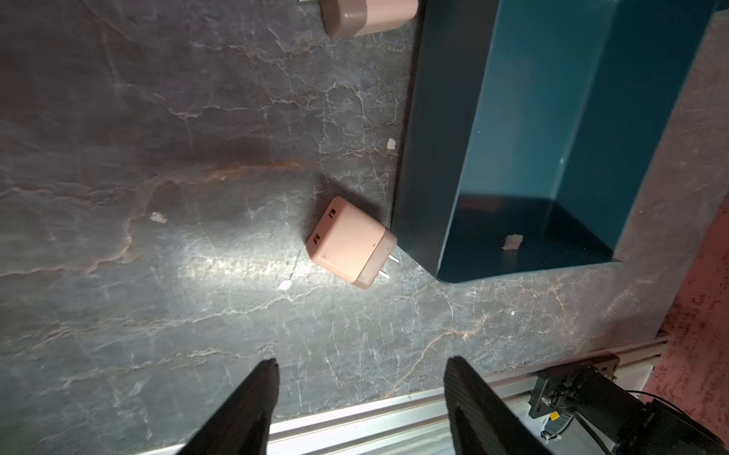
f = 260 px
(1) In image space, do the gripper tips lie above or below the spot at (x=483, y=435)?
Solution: In the frame, the gripper tips are above the spot at (x=483, y=435).
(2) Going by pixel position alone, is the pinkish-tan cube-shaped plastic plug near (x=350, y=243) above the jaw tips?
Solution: Yes.
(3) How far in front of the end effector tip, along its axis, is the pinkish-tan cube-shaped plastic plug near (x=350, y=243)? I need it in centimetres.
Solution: The approach depth from the fingertips to the pinkish-tan cube-shaped plastic plug near (x=350, y=243) is about 7.2 centimetres.
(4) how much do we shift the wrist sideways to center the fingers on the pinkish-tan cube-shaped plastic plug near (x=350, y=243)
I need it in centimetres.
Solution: For the fingers to line up with the pinkish-tan cube-shaped plastic plug near (x=350, y=243), the hand should shift 0.7 centimetres to the left.
